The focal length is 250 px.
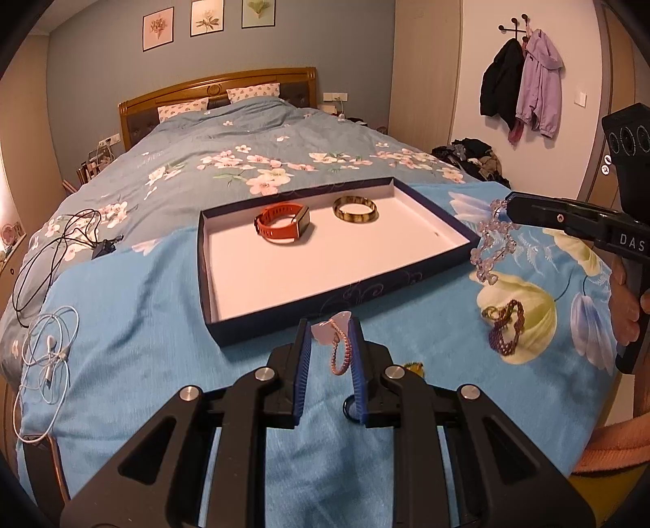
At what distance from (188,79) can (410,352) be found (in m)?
2.42

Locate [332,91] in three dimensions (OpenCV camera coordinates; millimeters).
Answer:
(46, -1661, 2026)

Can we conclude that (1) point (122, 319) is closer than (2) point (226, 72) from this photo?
Yes

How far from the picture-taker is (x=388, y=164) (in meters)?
0.80

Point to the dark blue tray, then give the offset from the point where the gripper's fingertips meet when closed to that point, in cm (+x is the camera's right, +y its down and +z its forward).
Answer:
(228, 325), offset (-7.3, 1.2, 3.9)

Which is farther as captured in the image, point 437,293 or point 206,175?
point 206,175

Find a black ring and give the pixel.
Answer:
(350, 408)

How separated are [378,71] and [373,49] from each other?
262 mm

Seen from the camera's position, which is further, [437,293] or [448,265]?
[448,265]

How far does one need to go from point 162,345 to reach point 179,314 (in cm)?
3.6

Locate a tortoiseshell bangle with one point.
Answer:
[356,209]

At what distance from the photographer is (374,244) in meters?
0.29

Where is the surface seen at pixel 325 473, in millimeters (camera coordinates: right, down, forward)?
(-1, 130, 113)

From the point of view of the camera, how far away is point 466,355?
17.9cm

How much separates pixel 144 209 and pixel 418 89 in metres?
2.40

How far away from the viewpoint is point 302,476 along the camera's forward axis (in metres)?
0.11

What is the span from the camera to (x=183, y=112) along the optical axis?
57.61 inches

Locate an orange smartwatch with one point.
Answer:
(282, 223)

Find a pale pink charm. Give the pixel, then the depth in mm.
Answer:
[328, 332], 125 mm

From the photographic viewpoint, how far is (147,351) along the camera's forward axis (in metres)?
0.17

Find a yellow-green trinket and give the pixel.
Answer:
[414,368]

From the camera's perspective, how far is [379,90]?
2159 millimetres

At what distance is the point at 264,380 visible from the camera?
7.4 cm
